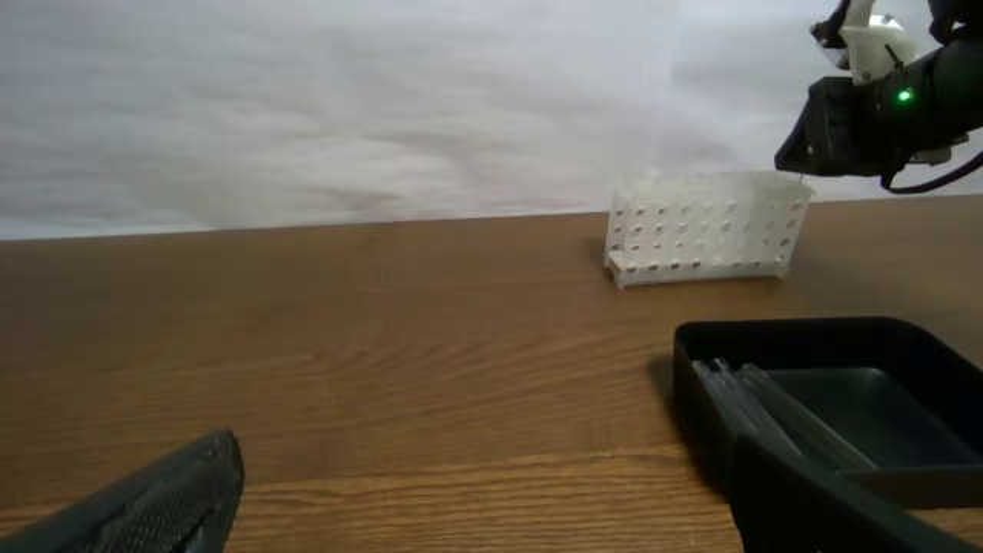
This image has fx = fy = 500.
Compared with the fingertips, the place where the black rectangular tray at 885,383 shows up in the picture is higher.
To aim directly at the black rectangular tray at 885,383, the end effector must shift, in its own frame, down.
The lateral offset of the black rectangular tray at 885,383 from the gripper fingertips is 11 inches right.
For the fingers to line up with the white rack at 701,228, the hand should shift 7 inches right.
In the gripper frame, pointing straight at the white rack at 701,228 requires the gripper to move down.
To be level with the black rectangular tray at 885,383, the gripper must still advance 9 inches.
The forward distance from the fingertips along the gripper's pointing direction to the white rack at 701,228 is 15 inches.
